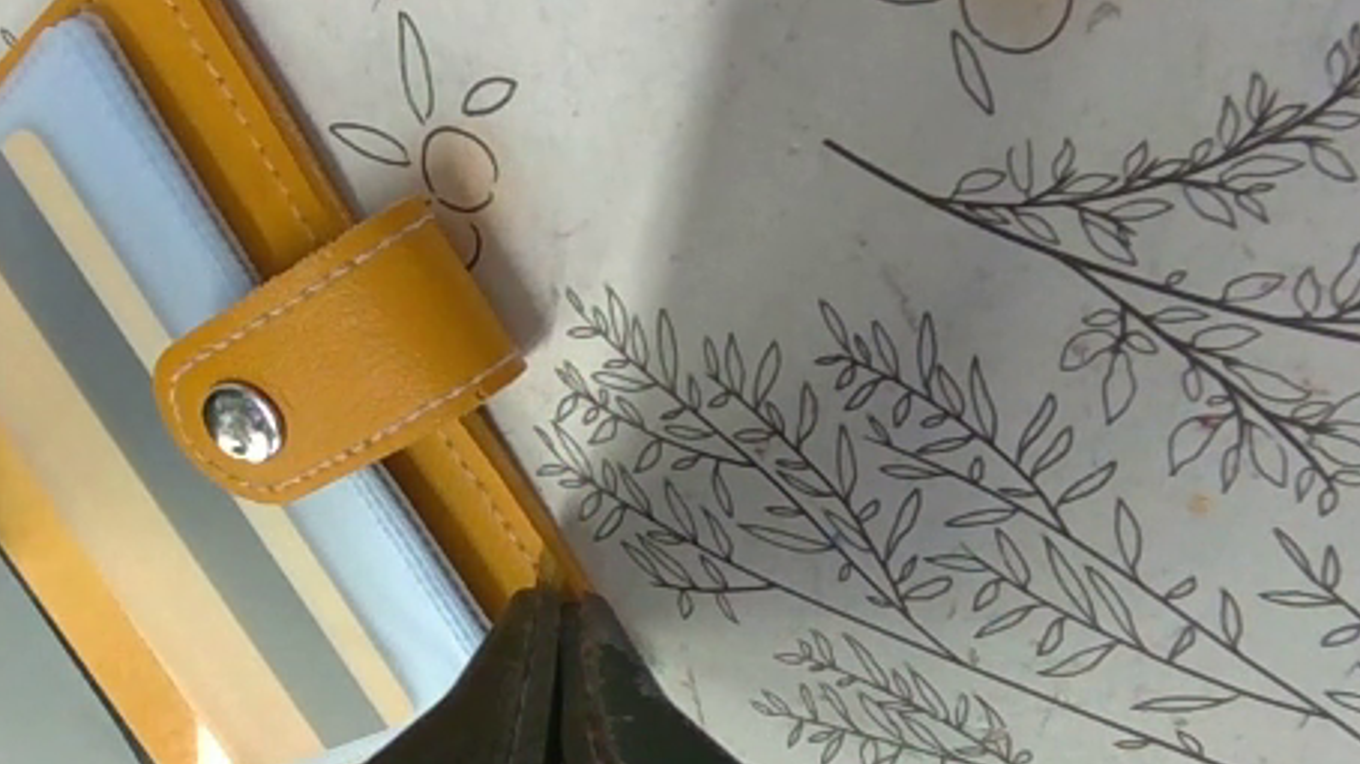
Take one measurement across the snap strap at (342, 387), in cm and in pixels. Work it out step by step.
Physical size ≈ 2.1 cm
Opposite edges: (274, 278), (385, 455)
Size in pixels = √((385 - 274)² + (455 - 278)²) = 209 px
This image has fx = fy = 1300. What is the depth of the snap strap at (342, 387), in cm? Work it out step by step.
Distance from the camera = focal length × physical size / size in pixels = 1300 × 2.1 / 209 = 13.1 cm
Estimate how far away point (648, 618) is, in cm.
15.0
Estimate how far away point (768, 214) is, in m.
0.12
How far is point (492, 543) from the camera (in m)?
0.15
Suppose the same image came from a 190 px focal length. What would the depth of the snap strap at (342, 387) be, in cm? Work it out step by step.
Distance from the camera = focal length × physical size / size in pixels = 190 × 2.1 / 209 = 1.9 cm
